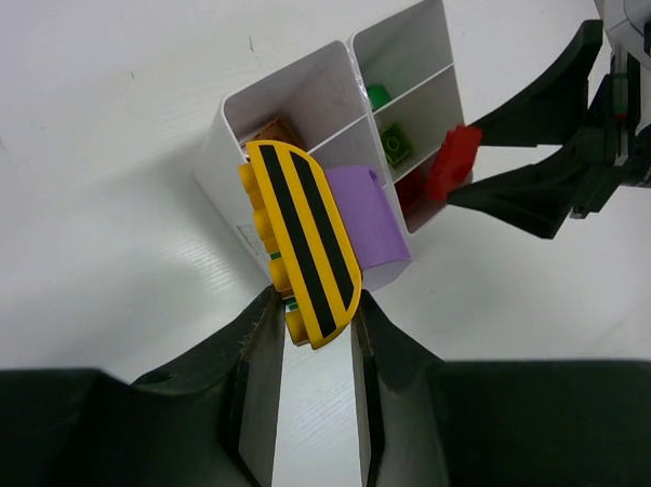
Input: The spot at pixel (401, 121) to the yellow striped brick at (306, 238), how far, in cm? No need to be exact. Leave out the unit.
Output: 31
Input: The spot at pixel (131, 258) and the purple block at (369, 213): which one is nearer to the camera?
Output: purple block at (369, 213)
Input: Depth-wise, the spot at pixel (170, 146) or the yellow striped brick at (306, 238): which comes first?
Output: yellow striped brick at (306, 238)
Input: What's the straight distance from the spot at pixel (590, 108) over to the spot at pixel (330, 90), in cm? No need to be exact. Leave out the unit.
Output: 17
